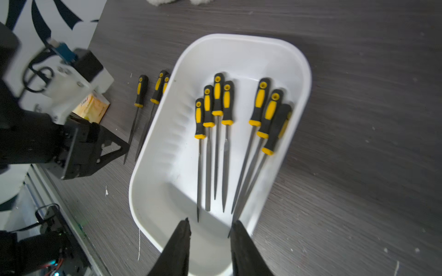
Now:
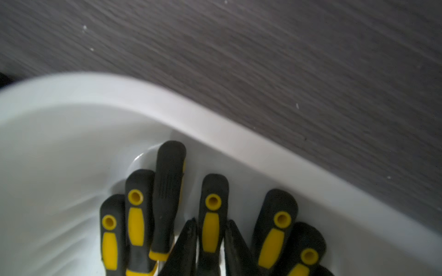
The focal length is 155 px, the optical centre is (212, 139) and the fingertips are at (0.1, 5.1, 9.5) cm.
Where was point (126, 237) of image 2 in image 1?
[204, 108]
